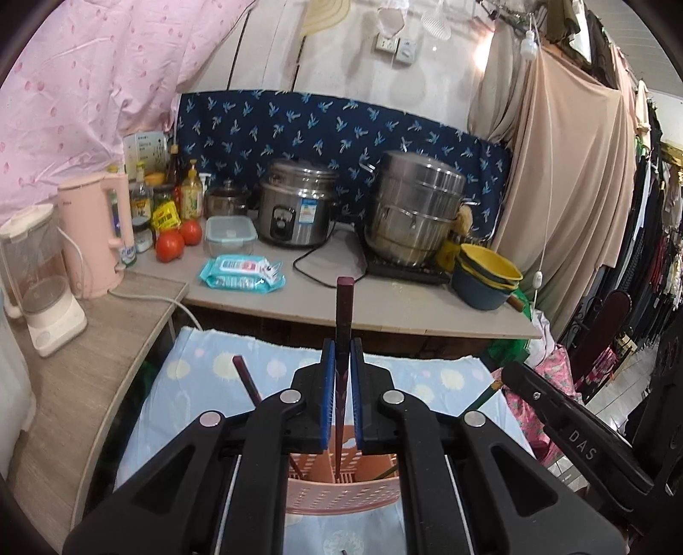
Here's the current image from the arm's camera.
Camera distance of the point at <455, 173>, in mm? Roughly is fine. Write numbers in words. six hundred thirty-four millimetres
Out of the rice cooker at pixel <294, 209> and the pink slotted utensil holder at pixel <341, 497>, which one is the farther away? the rice cooker
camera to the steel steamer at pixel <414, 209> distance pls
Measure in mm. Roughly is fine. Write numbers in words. six hundred seventy-one millimetres
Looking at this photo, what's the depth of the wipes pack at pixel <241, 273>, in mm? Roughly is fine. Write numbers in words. five hundred sixty-two millimetres
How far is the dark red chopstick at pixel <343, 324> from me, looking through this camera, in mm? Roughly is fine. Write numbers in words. one hundred fifteen millimetres
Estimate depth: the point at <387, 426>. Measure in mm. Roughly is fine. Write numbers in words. seventy millimetres
